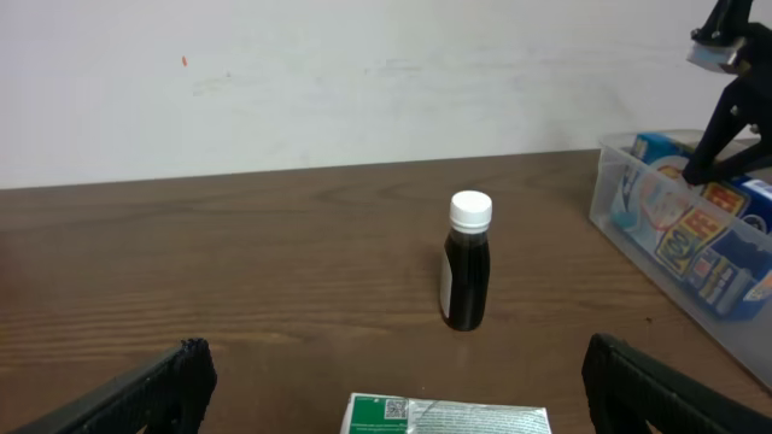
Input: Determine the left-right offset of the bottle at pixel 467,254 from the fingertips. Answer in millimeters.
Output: right 58 millimeters
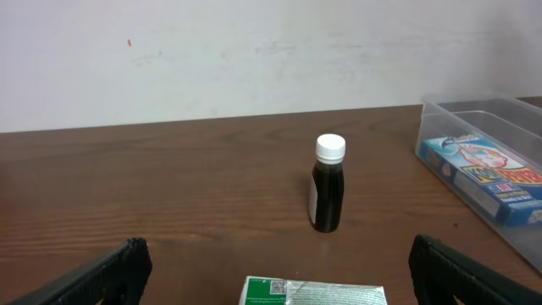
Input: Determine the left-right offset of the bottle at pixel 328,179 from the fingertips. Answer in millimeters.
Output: right 58 millimeters
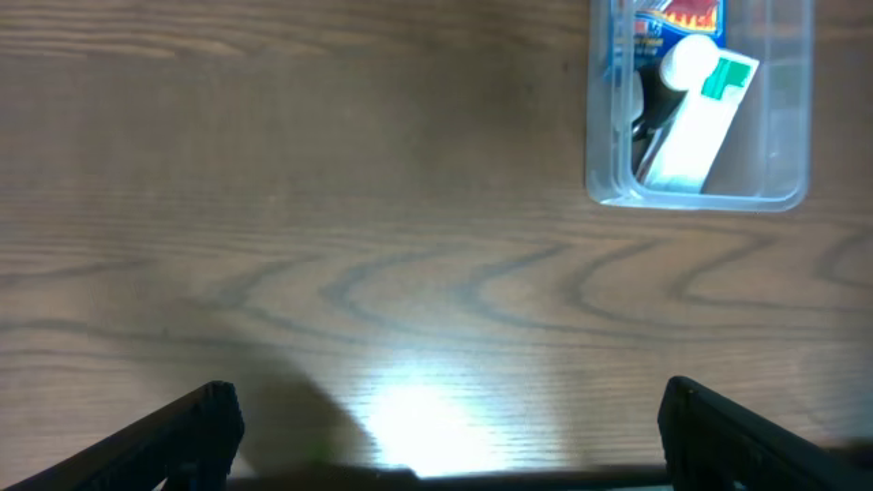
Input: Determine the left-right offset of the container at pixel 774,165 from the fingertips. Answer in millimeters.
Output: right 255 millimeters
